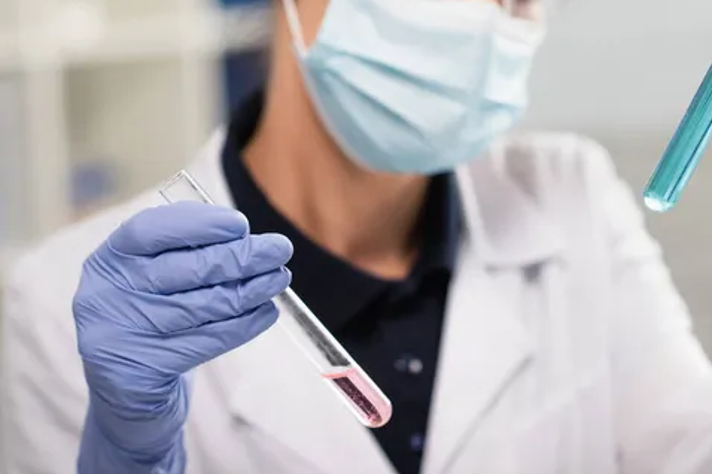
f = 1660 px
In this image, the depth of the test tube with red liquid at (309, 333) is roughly 29.9 inches.
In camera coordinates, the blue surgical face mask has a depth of 35.9 inches.
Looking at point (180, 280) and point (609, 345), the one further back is point (609, 345).
